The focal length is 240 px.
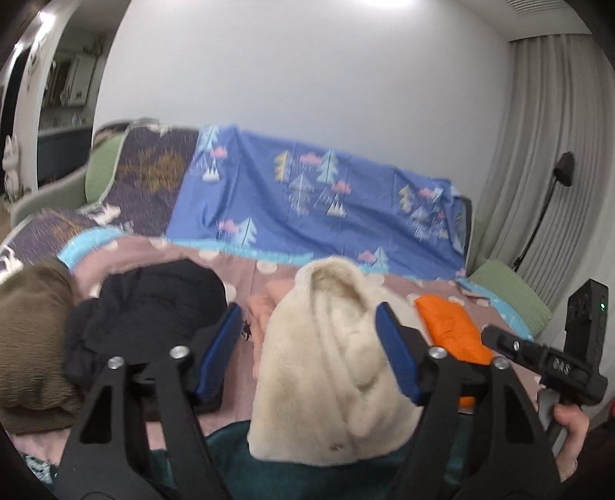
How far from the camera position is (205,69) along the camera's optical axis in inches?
35.98

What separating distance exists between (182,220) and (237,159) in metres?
0.359

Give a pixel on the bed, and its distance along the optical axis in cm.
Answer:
(246, 277), 69.4 cm

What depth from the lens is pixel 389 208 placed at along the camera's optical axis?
105.5 centimetres

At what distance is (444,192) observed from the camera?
107.1cm

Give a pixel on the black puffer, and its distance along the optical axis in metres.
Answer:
(153, 307), 0.294 metres

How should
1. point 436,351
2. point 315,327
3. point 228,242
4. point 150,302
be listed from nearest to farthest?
point 436,351 < point 315,327 < point 150,302 < point 228,242

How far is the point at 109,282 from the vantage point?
12.58 inches

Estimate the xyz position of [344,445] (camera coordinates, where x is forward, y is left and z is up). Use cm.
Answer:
(19.6, -4.2, -23.2)

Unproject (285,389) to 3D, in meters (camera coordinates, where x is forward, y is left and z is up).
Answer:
(0.206, 0.023, -0.147)

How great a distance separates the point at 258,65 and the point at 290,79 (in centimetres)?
18.7

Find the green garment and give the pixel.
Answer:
(238,457)

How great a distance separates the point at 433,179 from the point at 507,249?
2.168 ft

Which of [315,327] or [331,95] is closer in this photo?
[315,327]

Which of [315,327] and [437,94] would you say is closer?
[315,327]

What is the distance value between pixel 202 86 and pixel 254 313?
120.2cm

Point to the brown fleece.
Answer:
[30, 338]

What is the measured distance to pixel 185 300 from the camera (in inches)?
13.24

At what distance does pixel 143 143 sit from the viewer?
878 millimetres

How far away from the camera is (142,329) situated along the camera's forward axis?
0.828 ft

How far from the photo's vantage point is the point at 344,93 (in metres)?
1.022
